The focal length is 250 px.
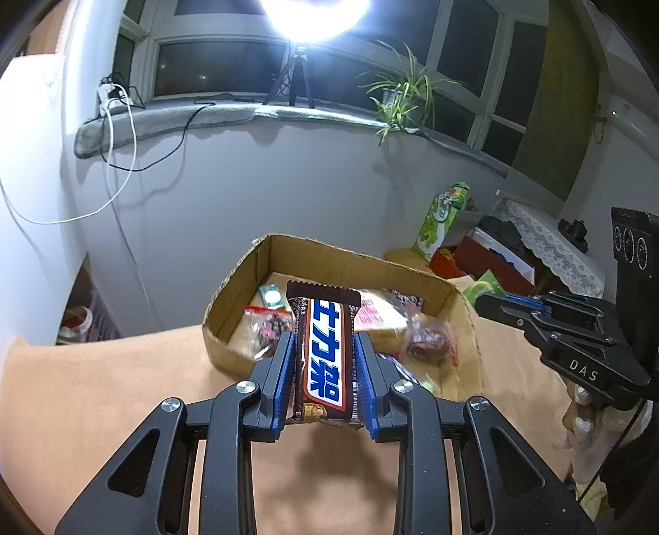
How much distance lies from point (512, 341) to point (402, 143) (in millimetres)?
582

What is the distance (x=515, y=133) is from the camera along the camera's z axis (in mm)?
1341

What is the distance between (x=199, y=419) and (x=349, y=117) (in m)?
0.65

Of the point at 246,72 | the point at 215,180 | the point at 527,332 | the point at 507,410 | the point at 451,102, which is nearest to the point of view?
the point at 527,332

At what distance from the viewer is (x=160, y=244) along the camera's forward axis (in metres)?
0.54

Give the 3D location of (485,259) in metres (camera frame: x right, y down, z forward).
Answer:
(0.527, -0.044, 0.712)

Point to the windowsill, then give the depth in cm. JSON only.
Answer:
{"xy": [246, 112], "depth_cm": 43.5}

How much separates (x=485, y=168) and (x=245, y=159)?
0.91m

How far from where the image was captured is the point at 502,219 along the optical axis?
102.0 centimetres

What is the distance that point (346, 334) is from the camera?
0.369 ft

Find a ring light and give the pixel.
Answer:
(314,16)

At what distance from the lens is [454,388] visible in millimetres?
223

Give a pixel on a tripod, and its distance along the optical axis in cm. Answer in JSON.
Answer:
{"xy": [295, 78], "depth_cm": 48.5}

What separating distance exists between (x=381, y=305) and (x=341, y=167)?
47.9cm

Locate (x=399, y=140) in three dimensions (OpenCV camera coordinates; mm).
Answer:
(209, -377, 624)

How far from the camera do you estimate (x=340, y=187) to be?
2.165ft

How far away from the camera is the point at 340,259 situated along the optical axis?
0.31m

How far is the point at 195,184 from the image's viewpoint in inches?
19.43

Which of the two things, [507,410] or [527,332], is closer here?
[527,332]

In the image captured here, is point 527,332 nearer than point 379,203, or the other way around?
point 527,332
